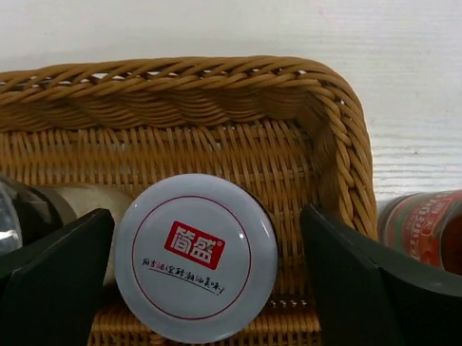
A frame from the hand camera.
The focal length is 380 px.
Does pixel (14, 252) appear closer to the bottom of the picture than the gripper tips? Yes.
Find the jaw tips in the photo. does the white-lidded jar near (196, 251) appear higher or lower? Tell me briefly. The white-lidded jar near (196, 251) is lower in the photo.
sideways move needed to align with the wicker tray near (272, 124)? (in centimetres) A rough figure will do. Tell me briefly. About 4 centimeters right, I think.
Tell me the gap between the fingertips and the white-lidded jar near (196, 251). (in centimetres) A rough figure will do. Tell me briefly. Something like 2 centimeters.
